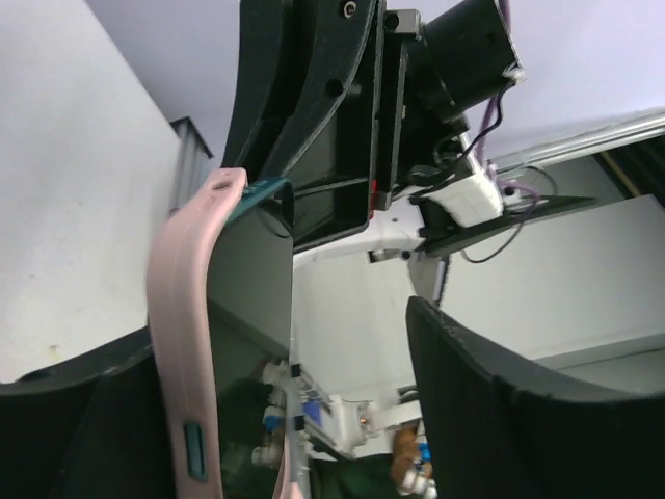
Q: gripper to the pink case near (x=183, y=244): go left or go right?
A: Left
